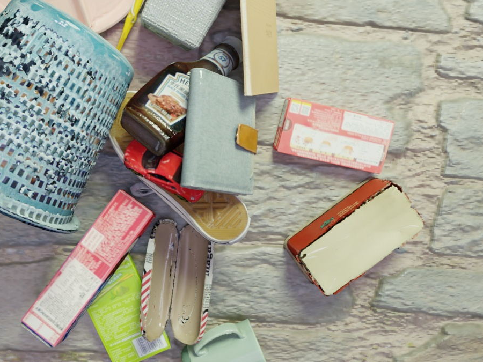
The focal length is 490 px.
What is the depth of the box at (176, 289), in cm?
65.2
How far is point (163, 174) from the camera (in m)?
0.56
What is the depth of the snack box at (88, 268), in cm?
63.1
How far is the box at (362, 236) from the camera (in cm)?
67.2
